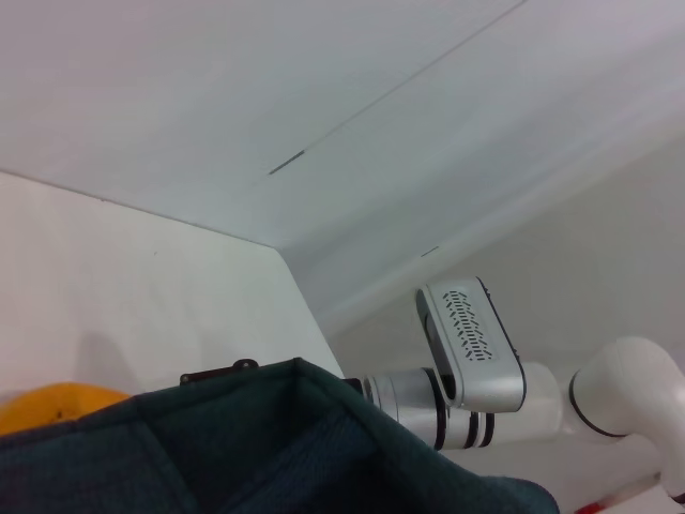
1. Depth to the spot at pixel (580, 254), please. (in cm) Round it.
Approximately 147 cm.
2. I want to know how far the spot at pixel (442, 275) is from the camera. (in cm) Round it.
It's roughly 154 cm from the lens.
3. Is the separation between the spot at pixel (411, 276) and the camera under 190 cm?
Yep
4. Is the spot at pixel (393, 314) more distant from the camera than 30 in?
Yep
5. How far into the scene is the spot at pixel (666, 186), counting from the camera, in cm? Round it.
The spot at pixel (666, 186) sits about 143 cm away.
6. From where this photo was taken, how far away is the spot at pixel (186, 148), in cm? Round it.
54 cm or so.
